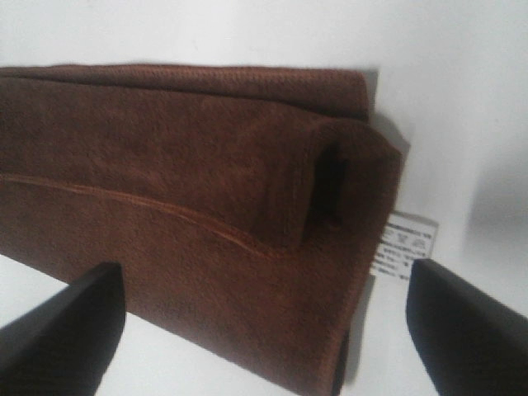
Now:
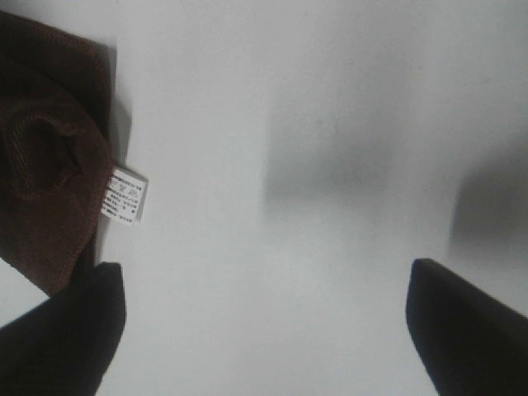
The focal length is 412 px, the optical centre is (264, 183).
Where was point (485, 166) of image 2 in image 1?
out of view
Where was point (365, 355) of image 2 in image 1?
out of view
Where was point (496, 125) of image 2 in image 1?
out of view
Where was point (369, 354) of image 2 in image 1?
out of view
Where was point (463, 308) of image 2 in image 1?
on the gripper
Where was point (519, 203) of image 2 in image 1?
out of view
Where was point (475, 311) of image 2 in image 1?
on the gripper
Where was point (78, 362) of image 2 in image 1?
on the gripper
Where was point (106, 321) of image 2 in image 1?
on the gripper
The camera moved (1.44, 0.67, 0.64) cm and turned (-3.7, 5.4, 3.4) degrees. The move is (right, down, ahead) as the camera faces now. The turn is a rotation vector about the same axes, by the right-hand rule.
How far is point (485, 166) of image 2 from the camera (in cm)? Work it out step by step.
Match in image 1: out of view, so can't triangulate
Estimated depth ≈ 14.5 cm
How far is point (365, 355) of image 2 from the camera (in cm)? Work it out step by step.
Match in image 1: out of view, so can't triangulate
Estimated depth ≈ 18.3 cm
